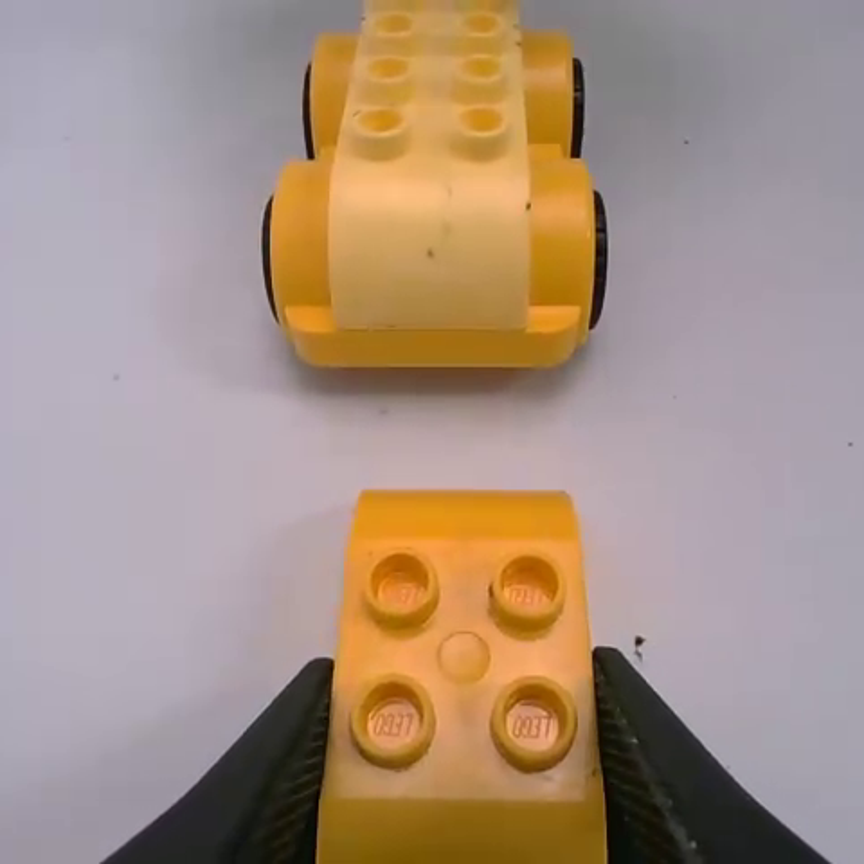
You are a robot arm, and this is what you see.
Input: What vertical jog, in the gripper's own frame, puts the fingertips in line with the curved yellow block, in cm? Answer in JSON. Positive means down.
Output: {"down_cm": -1}
